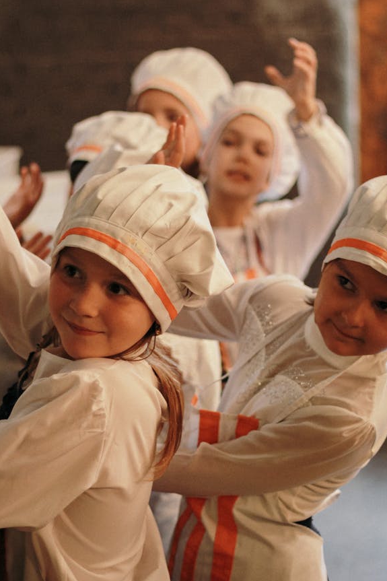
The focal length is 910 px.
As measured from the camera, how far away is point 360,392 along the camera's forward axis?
1713 millimetres

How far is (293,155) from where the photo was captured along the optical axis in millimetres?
3016

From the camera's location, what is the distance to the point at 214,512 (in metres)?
1.75

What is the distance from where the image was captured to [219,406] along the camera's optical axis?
2052mm

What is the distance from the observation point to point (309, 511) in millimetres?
1766

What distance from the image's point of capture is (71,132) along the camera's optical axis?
4497 mm

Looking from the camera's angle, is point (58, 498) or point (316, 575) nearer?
point (58, 498)

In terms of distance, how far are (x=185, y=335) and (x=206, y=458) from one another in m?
0.38

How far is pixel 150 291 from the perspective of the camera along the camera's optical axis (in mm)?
1331

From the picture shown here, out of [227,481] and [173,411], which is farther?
[227,481]

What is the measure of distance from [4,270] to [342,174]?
4.63 feet

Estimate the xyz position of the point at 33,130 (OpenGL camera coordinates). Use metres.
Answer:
(-0.79, 0.80, -4.51)

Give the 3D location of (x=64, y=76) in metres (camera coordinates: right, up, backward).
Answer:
(-0.63, 1.05, -4.46)

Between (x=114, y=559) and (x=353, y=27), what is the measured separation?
3695mm

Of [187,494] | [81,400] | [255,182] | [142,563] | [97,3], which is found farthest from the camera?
[97,3]

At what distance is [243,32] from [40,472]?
3.57 meters

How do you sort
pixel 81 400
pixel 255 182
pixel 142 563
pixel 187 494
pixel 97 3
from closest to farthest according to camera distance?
pixel 81 400 < pixel 142 563 < pixel 187 494 < pixel 255 182 < pixel 97 3

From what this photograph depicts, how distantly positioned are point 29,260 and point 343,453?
2.18 ft

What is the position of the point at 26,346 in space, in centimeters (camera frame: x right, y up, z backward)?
(-30, -10, -163)

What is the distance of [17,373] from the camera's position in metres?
1.95

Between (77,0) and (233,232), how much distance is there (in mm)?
2146

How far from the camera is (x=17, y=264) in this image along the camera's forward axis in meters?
1.57
